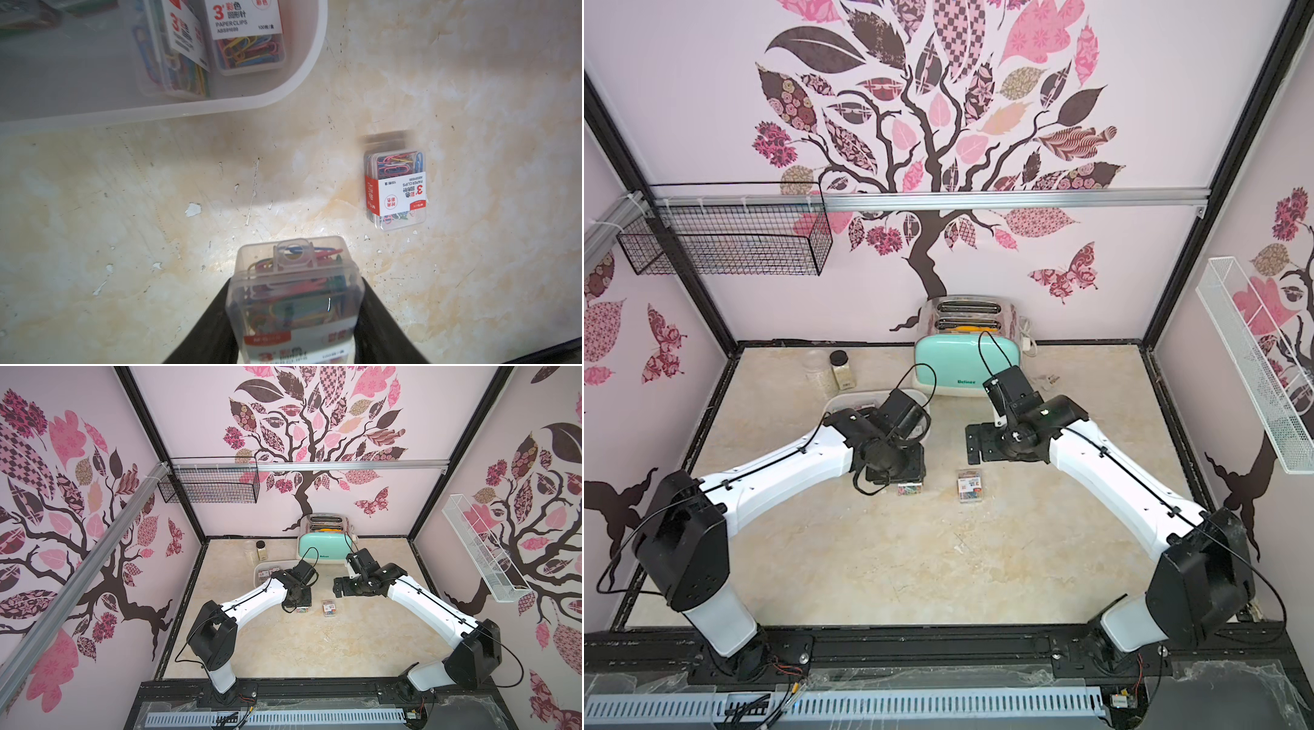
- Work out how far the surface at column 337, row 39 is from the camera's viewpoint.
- 0.180 m
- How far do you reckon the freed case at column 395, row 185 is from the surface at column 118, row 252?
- 0.242 m
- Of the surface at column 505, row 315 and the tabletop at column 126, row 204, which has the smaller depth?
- The tabletop at column 126, row 204
